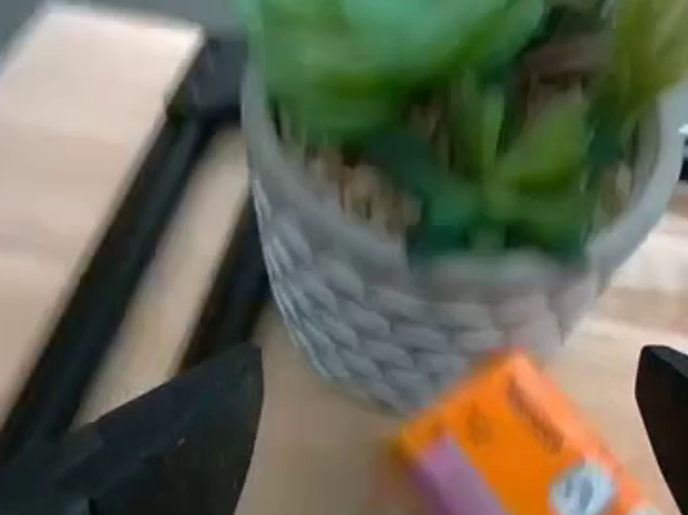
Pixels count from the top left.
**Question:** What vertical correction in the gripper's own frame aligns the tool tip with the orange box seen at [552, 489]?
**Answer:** down by 3.0 cm

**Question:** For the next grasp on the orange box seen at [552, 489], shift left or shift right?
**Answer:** right

